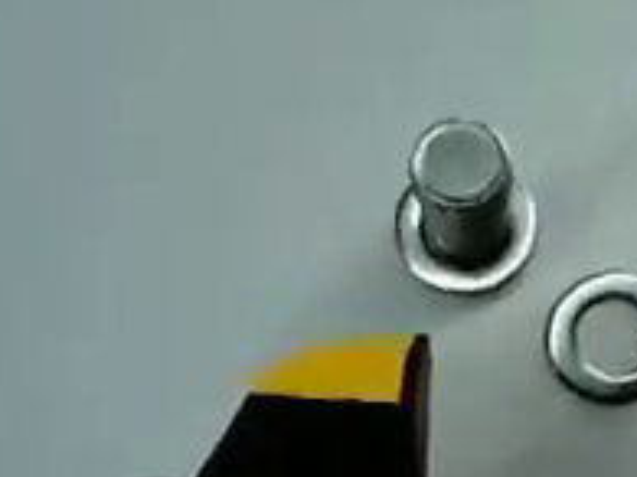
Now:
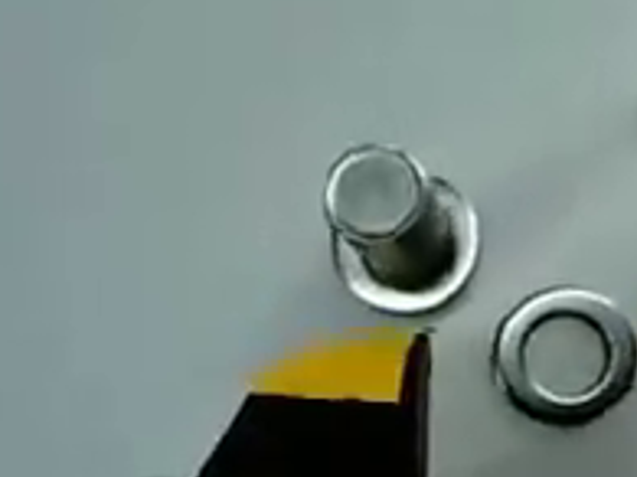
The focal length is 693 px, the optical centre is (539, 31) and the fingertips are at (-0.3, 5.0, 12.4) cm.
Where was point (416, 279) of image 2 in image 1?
[474, 260]
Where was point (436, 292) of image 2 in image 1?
[493, 273]
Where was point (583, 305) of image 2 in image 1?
[631, 288]
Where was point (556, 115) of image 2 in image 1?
[601, 112]
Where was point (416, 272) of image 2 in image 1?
[476, 253]
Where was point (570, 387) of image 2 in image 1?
[619, 367]
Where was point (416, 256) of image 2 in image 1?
[479, 236]
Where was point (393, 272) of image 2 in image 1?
[455, 252]
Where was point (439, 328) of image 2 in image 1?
[493, 310]
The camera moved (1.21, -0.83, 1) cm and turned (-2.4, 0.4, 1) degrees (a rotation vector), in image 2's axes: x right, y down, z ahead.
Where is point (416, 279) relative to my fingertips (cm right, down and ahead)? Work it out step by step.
Same point in image 1: (474, 260)
Lens distortion: large, but it mostly cancels out here
With the camera's turn undone = (474, 260) rotated by (2.4, -0.4, -1) degrees = (474, 229)
Parallax in x = 474 − 416 = 58 px
Pixels from centre = 474 − 539 = -65 px
Depth = (focal length × move right − pixels from centre × move ahead) ÷ parallax = (693 × 1.21 − (-65) × 1) ÷ 58 = (838.53 − (-65)) ÷ 58 = 903.53 ÷ 58 = 15.6 cm
Right of the camera ≈ -2.9 cm
Down from the camera ≈ 5.9 cm
From the fingertips = (right, down, depth) − fingertips = (-2.9, 5.9, 15.6) − (-0.3, 5.0, 12.4) = (-2.6, 0.9, 3.2) cm
Between the fingers? no
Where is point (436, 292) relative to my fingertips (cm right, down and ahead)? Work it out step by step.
Same point in image 1: (493, 273)
Lens distortion: too large to triangulate
Estimated depth ≈ 15.7 cm
Right of the camera ≈ -2.5 cm
Down from the camera ≈ 6.3 cm
From the fingertips = (right, down, depth) − fingertips = (-2.5, 6.3, 15.7) − (-0.3, 5.0, 12.4) = (-2.2, 1.3, 3.3) cm
Between the fingers? no
